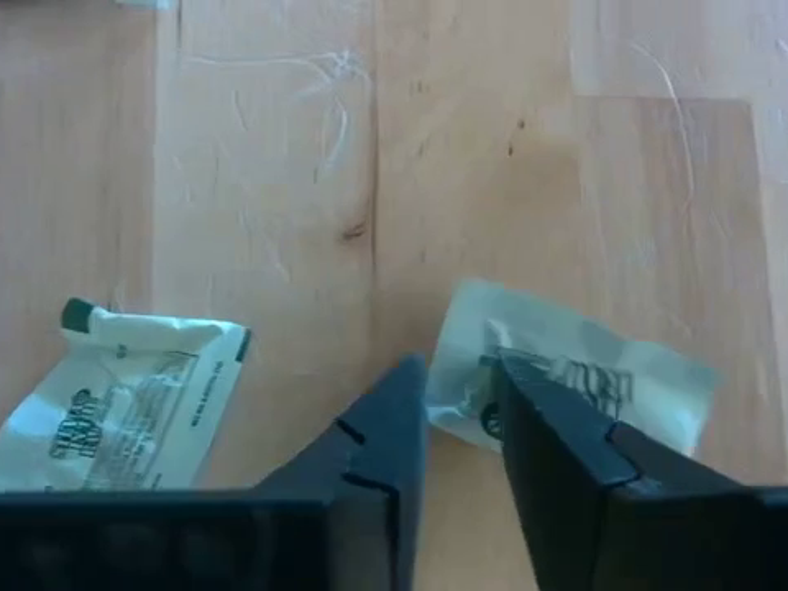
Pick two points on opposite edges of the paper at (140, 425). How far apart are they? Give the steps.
Actual size: about 3.1 cm
Edges: (39, 384), (205, 452)
Size in the image = sqrt((205 - 39)^2 + (452 - 384)^2) = 179 px
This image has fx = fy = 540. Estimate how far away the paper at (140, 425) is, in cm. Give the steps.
Distance = focal length * actual size / size in the image = 540 * 3.1 / 179 = 9.4 cm
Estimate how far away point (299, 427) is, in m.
0.104
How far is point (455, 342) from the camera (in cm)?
10.3
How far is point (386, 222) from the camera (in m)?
0.109
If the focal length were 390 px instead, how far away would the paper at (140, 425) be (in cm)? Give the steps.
Distance = focal length * actual size / size in the image = 390 * 3.1 / 179 = 6.8 cm
